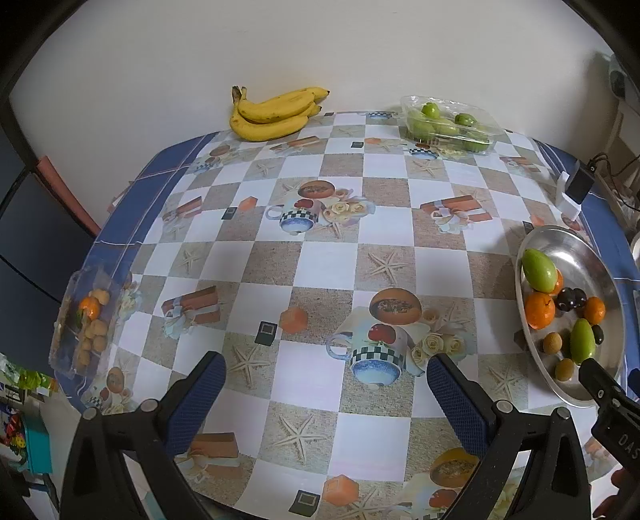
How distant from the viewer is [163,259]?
32.7 cm

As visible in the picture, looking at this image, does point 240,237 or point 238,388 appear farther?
point 240,237

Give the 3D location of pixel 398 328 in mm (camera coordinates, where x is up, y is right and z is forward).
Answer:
(-45, 72, 229)

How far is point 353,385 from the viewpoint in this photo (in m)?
0.210

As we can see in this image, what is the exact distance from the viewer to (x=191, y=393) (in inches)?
2.90

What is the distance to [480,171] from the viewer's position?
0.318 metres

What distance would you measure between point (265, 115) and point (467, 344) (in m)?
0.507

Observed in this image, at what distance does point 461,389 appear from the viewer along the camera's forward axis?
76 millimetres

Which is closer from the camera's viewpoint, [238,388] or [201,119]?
[238,388]

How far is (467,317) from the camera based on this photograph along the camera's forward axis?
0.222 metres

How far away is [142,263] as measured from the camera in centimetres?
33.3

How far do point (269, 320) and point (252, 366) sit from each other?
2.07 inches

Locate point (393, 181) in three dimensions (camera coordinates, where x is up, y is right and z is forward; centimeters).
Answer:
(14.4, 10.0, 32.4)

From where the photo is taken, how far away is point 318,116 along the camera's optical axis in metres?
0.467

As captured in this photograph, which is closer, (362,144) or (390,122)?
(362,144)

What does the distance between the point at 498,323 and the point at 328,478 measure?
227mm

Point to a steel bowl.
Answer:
[576,248]

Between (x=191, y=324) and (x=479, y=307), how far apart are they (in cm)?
33.1
